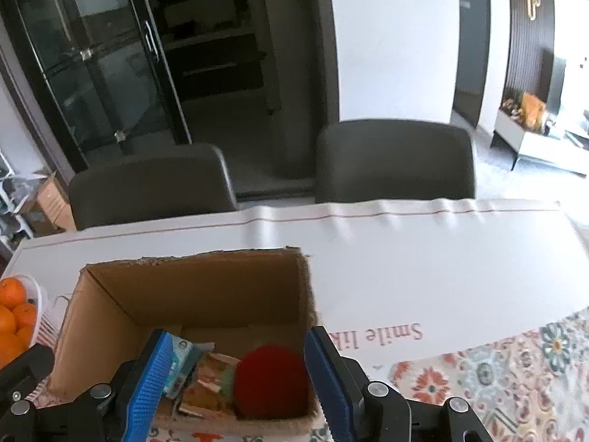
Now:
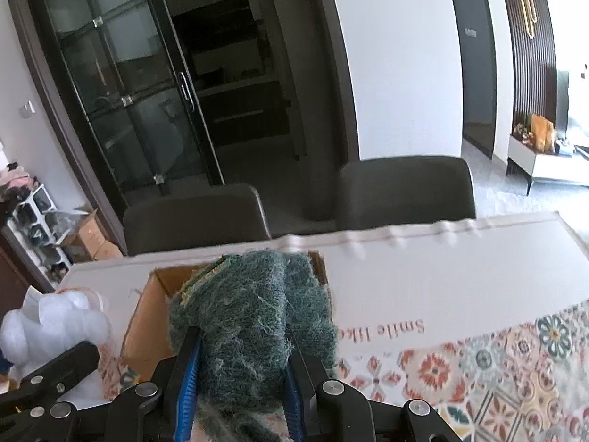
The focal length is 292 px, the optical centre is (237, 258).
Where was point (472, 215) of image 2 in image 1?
[472, 195]
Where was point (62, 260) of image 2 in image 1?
[22, 228]
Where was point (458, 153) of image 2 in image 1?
[448, 121]
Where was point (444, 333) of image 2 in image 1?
[443, 342]
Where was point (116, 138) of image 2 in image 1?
[77, 95]
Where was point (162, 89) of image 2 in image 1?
[129, 42]
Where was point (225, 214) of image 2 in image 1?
[184, 181]
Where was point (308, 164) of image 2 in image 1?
[282, 121]
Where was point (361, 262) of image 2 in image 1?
[347, 245]
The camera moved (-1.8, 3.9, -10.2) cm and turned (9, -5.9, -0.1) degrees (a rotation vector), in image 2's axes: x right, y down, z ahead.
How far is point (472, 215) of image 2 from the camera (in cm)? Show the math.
Same point in image 1: (472, 195)
Lens distortion: too large to triangulate
Depth by eye ≈ 53.3 cm
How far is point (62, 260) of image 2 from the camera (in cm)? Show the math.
Same point in image 1: (22, 228)
Lens distortion: too large to triangulate
Depth by eye ≈ 173.9 cm
